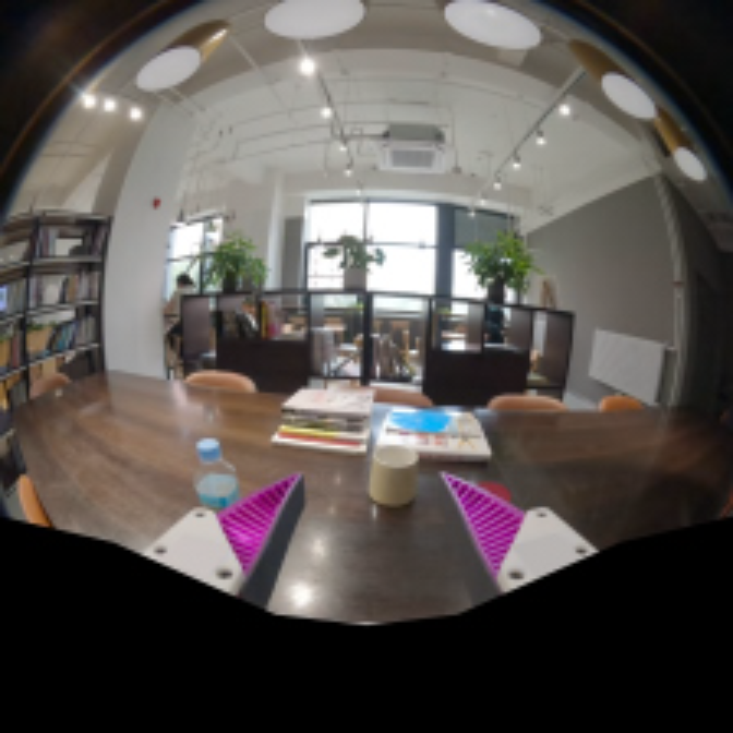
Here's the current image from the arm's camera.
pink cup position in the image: Not in frame
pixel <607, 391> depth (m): 2.74
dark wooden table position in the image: <132, 443>
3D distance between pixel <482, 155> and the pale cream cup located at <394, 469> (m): 5.60
